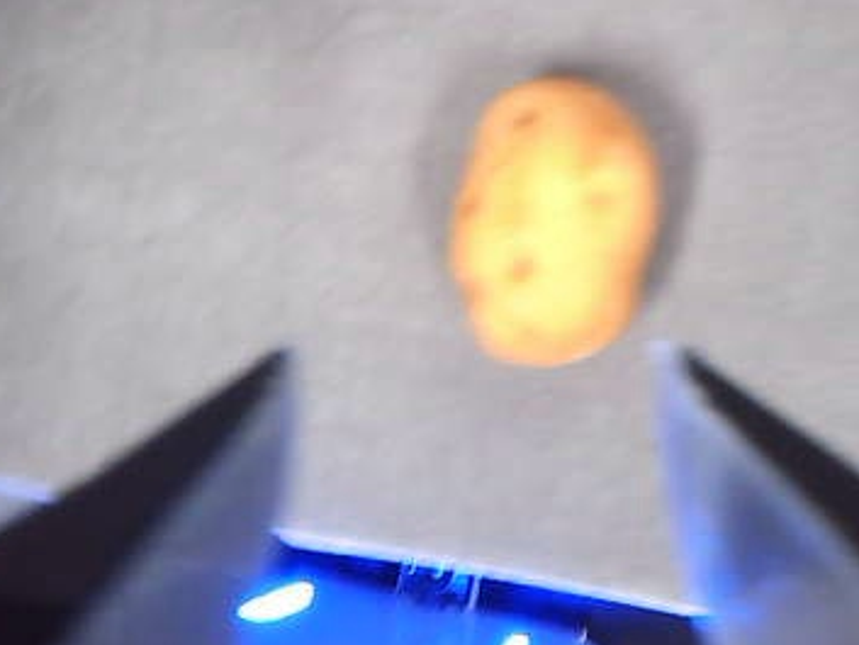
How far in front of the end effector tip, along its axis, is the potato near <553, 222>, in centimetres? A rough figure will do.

approx. 19 cm

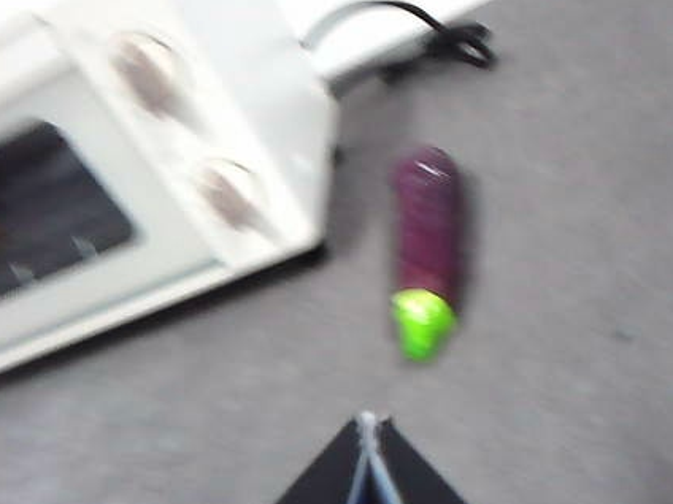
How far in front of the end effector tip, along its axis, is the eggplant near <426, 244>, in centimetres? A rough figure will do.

approx. 25 cm

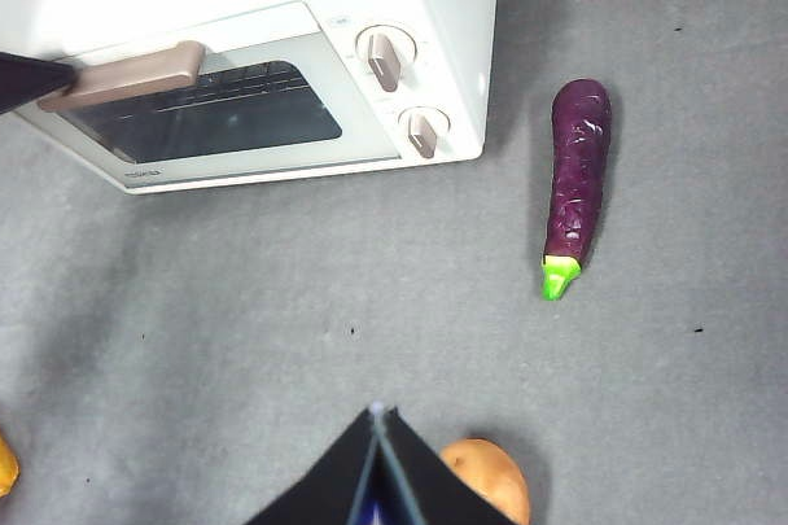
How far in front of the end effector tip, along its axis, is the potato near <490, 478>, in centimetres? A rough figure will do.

approx. 18 cm

